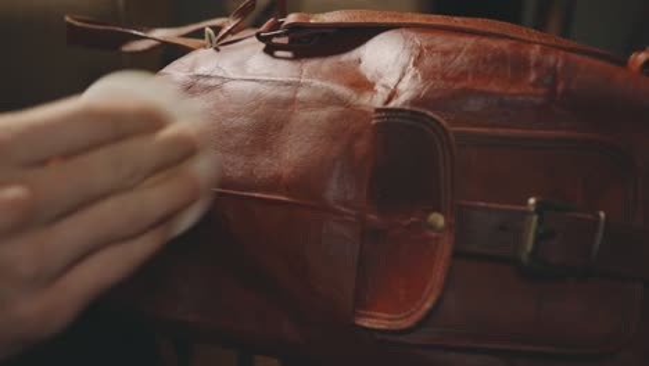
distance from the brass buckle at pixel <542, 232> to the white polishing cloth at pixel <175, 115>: 19.0 centimetres.
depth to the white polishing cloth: 46.7 centimetres.
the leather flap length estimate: 11.3 centimetres.
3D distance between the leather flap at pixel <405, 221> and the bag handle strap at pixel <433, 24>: 11.6 centimetres.
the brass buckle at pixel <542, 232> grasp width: 4.6 centimetres.
